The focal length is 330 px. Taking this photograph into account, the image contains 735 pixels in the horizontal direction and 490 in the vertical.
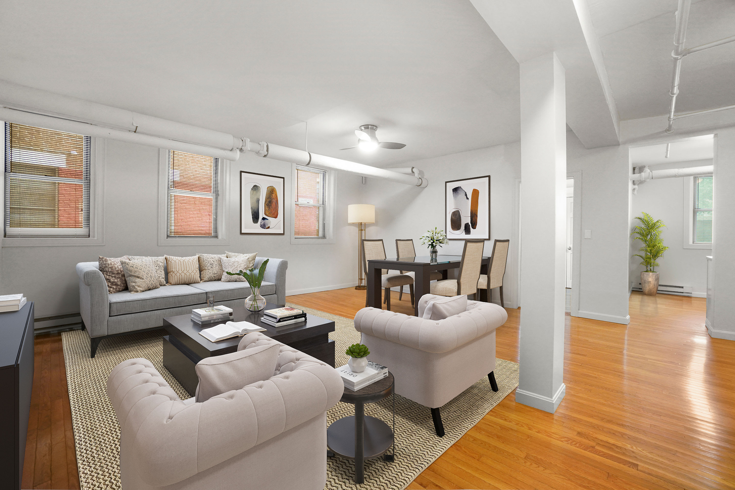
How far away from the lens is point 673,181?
21.7 feet

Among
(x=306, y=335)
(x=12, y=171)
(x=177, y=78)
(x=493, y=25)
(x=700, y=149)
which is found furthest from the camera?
(x=700, y=149)

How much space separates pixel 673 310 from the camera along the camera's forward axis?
5184 millimetres

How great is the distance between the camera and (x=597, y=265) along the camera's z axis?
4.50 meters

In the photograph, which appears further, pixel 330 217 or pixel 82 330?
pixel 330 217

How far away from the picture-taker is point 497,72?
2.94 metres

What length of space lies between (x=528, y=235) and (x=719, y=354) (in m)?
2.73

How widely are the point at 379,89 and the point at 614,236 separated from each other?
3.63m

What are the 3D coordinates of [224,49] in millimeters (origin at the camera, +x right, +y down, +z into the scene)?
(-1120, -1537, 2602)

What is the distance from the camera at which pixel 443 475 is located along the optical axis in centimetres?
156

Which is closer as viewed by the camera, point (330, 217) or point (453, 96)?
point (453, 96)

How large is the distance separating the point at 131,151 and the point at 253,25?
120 inches

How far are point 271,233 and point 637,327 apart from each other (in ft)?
18.0

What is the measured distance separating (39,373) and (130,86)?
2638 mm

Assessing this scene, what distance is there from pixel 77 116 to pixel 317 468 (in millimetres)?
3553

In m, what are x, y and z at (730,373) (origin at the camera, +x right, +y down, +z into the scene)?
(3.03, 1.07, 2.77)

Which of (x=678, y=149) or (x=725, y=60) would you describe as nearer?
(x=725, y=60)

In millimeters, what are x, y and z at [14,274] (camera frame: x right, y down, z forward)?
(-3856, 325, 3617)

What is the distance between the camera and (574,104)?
3.13 m

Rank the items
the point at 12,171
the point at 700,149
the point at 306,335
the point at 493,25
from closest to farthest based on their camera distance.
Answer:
the point at 493,25 < the point at 306,335 < the point at 12,171 < the point at 700,149

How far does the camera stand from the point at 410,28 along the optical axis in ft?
7.66

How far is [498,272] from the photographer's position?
15.6ft

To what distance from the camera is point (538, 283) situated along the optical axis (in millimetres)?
2219
